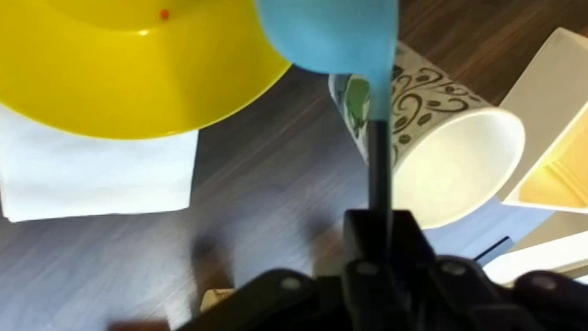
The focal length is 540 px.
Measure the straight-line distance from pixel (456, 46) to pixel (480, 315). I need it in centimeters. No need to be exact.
Looks like 34cm.
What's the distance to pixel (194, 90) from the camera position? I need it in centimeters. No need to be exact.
Maybe 29cm.
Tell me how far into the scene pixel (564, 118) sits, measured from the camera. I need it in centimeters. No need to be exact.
Around 42cm.
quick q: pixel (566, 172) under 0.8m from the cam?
yes
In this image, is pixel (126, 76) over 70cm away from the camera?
no
